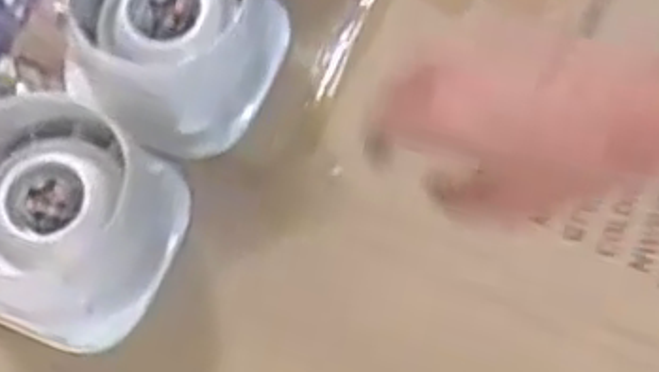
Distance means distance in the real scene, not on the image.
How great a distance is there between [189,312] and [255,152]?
114mm

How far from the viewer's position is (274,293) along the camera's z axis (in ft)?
2.321

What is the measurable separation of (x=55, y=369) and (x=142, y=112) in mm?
168

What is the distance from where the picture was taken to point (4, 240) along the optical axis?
2.209 ft

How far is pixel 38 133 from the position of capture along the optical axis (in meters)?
0.712

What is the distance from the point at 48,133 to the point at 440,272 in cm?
26.0

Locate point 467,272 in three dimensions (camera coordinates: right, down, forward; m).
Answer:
(0.084, 0.052, 0.697)

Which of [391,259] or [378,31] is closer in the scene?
[391,259]

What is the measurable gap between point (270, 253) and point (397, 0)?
0.198 meters

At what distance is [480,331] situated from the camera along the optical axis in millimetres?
696

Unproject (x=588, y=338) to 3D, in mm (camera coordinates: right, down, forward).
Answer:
(154, 91, 689)

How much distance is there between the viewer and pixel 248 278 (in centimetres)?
70.8

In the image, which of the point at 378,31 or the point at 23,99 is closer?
the point at 23,99

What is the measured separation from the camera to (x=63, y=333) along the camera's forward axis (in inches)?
27.62

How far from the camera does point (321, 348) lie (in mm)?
708

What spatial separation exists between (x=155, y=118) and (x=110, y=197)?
0.072 meters

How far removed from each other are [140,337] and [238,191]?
0.110 meters

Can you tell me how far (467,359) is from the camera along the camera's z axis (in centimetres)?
69.9

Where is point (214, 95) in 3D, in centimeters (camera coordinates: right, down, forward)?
(-7.2, -5.7, 70.8)

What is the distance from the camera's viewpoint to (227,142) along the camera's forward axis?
761 millimetres
